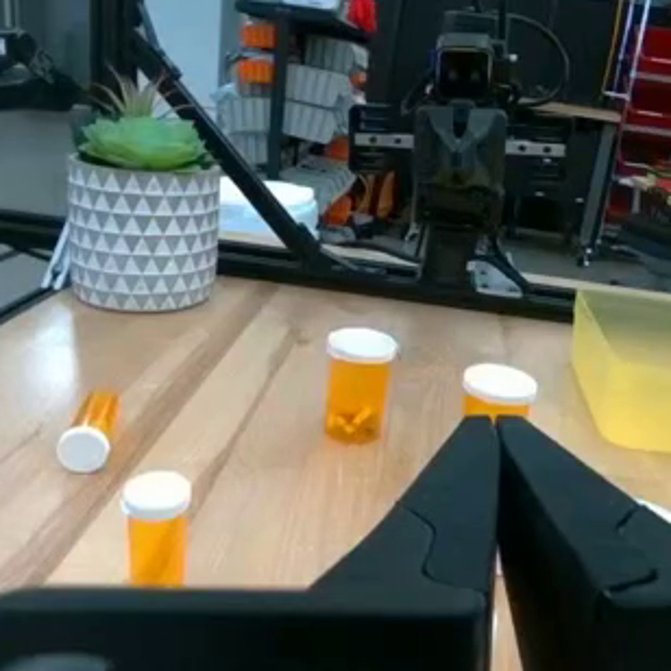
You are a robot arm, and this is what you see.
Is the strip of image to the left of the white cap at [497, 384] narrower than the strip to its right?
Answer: No
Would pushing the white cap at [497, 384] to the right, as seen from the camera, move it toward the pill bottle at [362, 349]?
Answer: No
